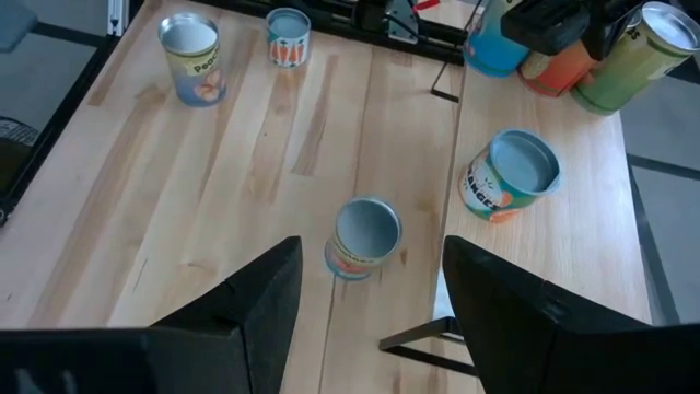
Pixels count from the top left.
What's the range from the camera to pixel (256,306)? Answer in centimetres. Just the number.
6.6
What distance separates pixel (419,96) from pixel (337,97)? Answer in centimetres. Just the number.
13.7
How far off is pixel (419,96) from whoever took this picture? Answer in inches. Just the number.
22.8
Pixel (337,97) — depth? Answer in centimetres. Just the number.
54.5
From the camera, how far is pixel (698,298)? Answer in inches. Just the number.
58.8
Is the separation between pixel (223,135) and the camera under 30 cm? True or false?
false
